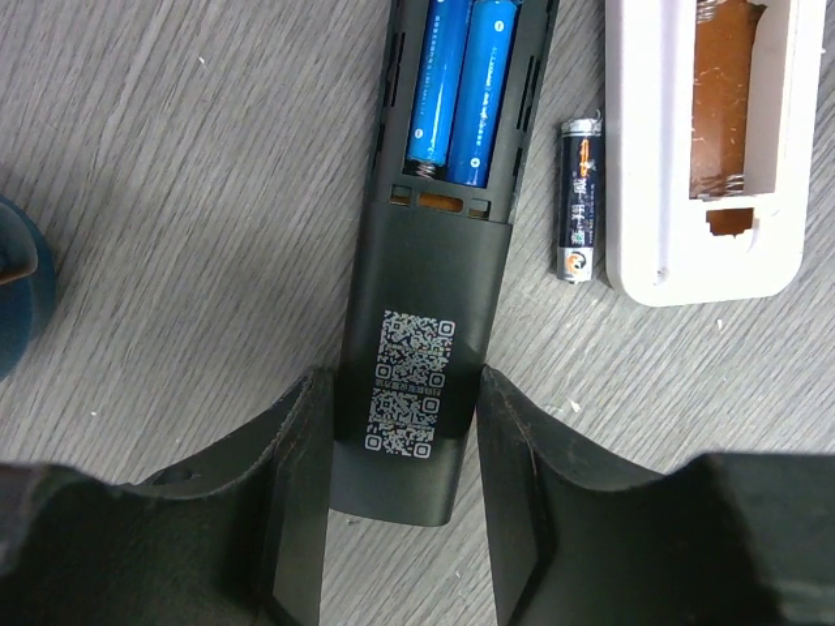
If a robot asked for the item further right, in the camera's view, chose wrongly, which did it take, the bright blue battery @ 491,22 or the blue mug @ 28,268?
The blue mug.

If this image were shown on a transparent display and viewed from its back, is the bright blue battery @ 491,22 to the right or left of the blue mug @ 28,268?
Left.

